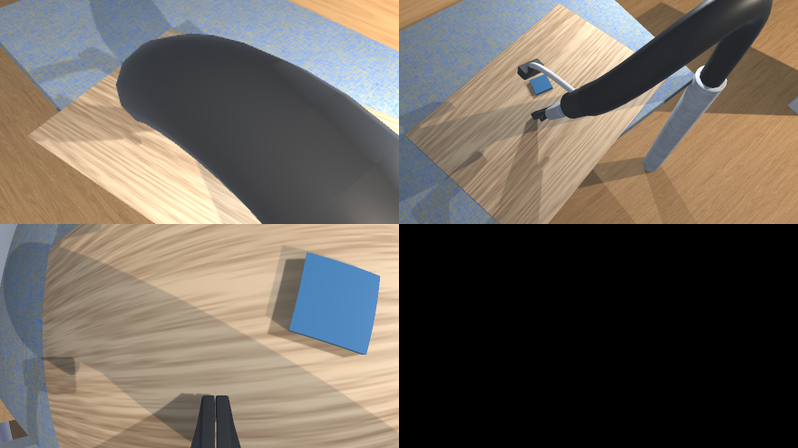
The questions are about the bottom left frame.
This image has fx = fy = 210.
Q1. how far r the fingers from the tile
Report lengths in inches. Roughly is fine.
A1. 4 inches, roughly.

